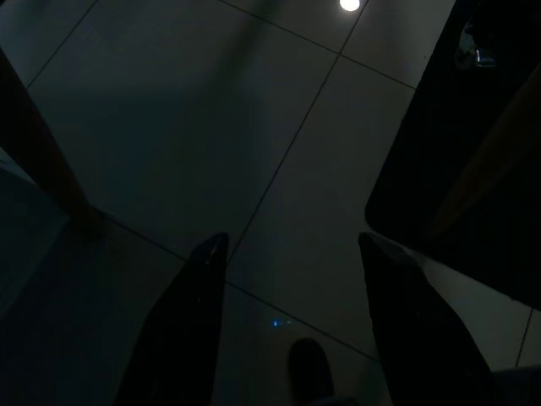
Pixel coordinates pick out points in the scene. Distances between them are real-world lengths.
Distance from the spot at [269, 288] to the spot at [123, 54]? ~65.7 cm
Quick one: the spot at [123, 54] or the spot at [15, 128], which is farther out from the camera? My answer is the spot at [123, 54].
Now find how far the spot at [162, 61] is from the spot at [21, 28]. Close to 35.4 cm.
